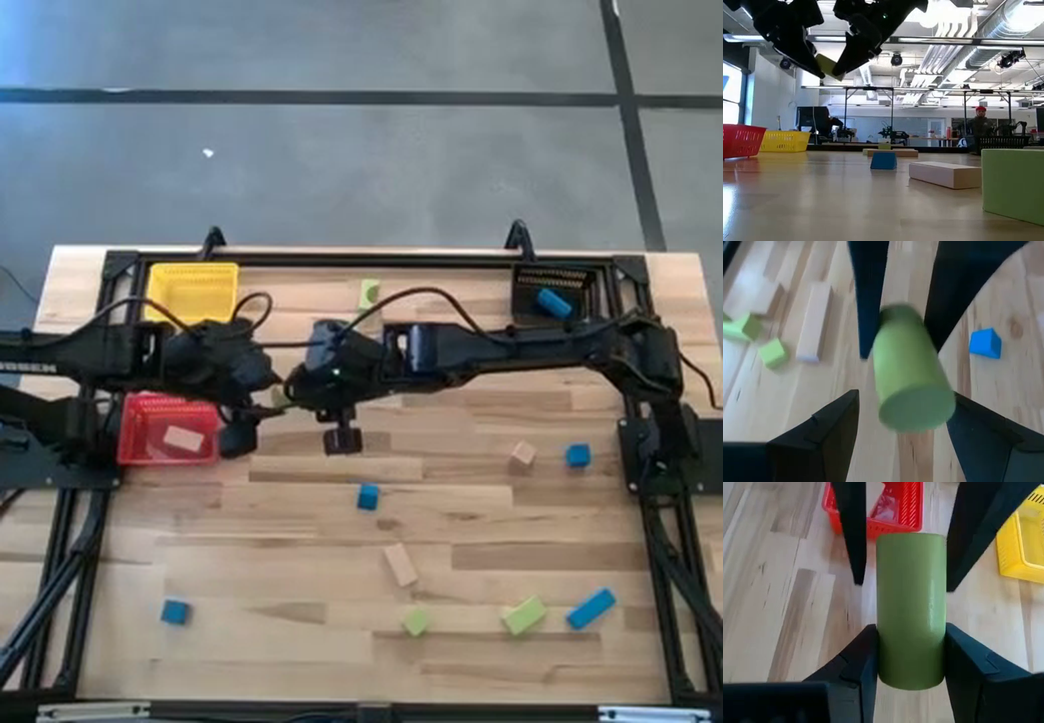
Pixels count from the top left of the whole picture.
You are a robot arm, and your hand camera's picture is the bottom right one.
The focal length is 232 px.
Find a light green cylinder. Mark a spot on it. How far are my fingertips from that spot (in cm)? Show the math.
Where the fingertips would meet: pixel (907, 634), depth ≈ 10.9 cm
Light green cylinder: pixel (911, 588), depth ≈ 8.8 cm
Forward = object depth - fingertip depth = 8.8 - 10.9 = -2.1 cm
Right of the fingertips ≈ -0.1 cm
Down from the fingertips ≈ -2.1 cm
Distance = √(forward² + right² + down²) = √((-2.1)² + (-0.1)² + (-2.1)²) = 3.0 cm
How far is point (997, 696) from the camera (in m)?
0.057
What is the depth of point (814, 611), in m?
0.259
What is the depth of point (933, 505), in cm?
35.6
